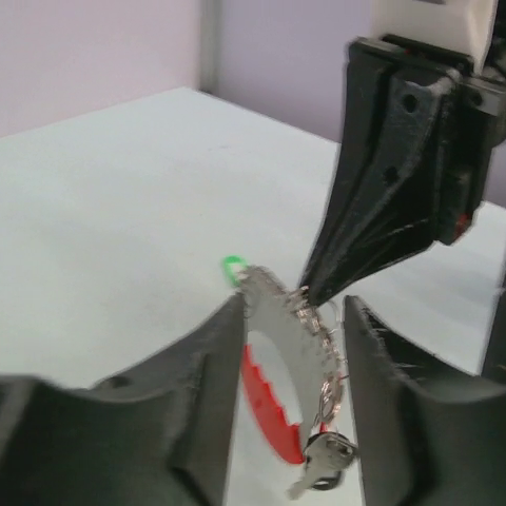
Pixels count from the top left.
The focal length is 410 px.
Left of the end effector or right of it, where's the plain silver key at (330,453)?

right

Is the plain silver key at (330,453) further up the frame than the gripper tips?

no

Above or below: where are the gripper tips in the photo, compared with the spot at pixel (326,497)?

above

